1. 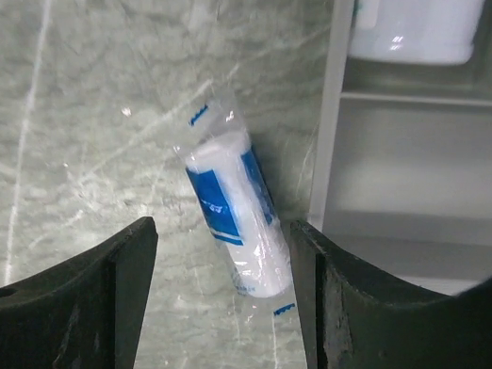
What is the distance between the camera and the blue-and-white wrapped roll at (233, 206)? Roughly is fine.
The camera sees the blue-and-white wrapped roll at (233, 206) at a depth of 17 cm.

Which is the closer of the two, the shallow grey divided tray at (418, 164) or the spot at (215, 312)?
Between the shallow grey divided tray at (418, 164) and the spot at (215, 312), the lens is nearest to the shallow grey divided tray at (418, 164).

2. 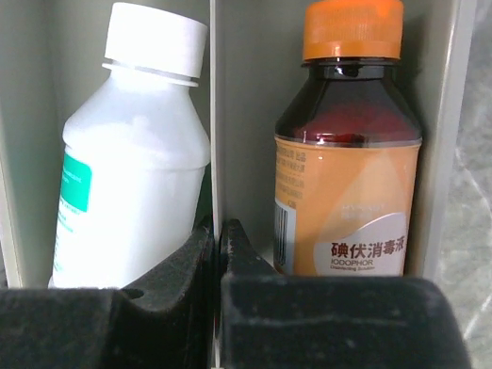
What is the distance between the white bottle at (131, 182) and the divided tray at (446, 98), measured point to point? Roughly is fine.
In the real scene, the white bottle at (131, 182) and the divided tray at (446, 98) are separated by 10 cm, point to point.

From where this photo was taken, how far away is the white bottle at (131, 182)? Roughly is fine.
Looking through the camera, the white bottle at (131, 182) is about 11 cm away.

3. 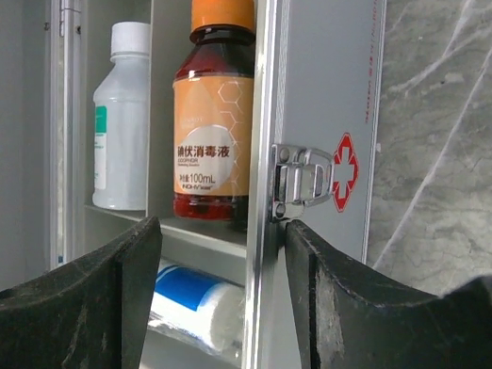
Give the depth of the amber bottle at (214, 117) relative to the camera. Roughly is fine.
The z-distance from the camera to the amber bottle at (214, 117) is 15 cm.

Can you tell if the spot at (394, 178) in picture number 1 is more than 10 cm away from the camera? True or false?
True.

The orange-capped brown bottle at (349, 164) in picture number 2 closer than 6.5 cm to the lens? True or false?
False.

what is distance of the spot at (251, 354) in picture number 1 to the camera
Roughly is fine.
The estimated depth of the spot at (251, 354) in picture number 1 from the camera is 24 cm.

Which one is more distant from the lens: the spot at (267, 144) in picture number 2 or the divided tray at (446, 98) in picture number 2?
Of the spot at (267, 144) in picture number 2 and the divided tray at (446, 98) in picture number 2, the more distant from the viewpoint is the spot at (267, 144) in picture number 2.

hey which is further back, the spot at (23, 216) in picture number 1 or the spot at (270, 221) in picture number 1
As for the spot at (23, 216) in picture number 1 and the spot at (270, 221) in picture number 1, the farther away is the spot at (23, 216) in picture number 1.

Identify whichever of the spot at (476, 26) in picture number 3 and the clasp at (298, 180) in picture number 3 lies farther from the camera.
Of the spot at (476, 26) in picture number 3 and the clasp at (298, 180) in picture number 3, the more remote from the camera is the spot at (476, 26) in picture number 3.

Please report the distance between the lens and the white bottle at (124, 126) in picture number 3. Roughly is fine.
The distance between the lens and the white bottle at (124, 126) in picture number 3 is 20 cm.

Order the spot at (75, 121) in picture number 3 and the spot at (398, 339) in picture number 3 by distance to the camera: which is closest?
In the comparison between the spot at (75, 121) in picture number 3 and the spot at (398, 339) in picture number 3, the closer to the camera is the spot at (398, 339) in picture number 3.

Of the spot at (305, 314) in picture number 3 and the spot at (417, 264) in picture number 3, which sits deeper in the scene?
Between the spot at (417, 264) in picture number 3 and the spot at (305, 314) in picture number 3, the one that lies farther from the camera is the spot at (417, 264) in picture number 3.

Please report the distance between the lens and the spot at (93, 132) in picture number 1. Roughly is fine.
The spot at (93, 132) in picture number 1 has a depth from the camera of 19 cm.

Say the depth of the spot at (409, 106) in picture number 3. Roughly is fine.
The spot at (409, 106) in picture number 3 appears at a camera distance of 22 cm.

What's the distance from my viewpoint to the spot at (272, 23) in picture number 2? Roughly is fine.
The z-distance from the camera to the spot at (272, 23) in picture number 2 is 15 cm.

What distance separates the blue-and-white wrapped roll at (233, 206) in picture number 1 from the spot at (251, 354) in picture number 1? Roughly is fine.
The real-world distance between the blue-and-white wrapped roll at (233, 206) in picture number 1 and the spot at (251, 354) in picture number 1 is approximately 13 cm.

